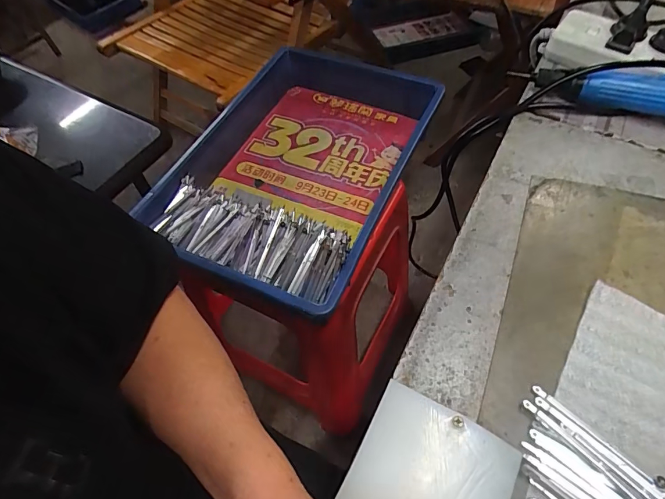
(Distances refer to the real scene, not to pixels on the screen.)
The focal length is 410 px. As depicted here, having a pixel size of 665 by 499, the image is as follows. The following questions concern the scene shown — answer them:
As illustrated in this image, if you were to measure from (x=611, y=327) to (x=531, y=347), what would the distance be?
6.1cm

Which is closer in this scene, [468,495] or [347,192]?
[468,495]

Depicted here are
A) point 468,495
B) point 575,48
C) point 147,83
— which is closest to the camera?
point 468,495

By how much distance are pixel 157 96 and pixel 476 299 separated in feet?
3.928

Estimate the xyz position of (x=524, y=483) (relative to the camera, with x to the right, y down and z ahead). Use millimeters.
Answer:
(119, 145, 256)

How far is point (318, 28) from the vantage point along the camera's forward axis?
100.8cm

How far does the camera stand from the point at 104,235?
0.278 m

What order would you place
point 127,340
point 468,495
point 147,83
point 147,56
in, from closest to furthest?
point 468,495 → point 127,340 → point 147,56 → point 147,83

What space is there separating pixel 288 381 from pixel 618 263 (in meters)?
0.578

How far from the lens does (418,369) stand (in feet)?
0.986

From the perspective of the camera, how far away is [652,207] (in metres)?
0.365

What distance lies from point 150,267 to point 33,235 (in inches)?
2.78

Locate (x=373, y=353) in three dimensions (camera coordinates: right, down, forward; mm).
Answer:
(77, 196, 779)

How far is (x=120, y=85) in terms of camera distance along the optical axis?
1.300m

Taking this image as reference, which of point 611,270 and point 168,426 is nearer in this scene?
point 168,426

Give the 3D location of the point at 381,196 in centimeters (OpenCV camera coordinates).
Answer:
(6.2, -6.7, 52.3)

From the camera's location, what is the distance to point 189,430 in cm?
25.3

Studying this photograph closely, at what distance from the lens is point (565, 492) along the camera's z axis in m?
0.250

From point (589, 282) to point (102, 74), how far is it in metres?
1.502

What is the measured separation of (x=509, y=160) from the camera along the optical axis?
39.5 centimetres

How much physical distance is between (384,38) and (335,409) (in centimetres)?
122.3

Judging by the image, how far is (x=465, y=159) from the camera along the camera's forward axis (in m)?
1.133
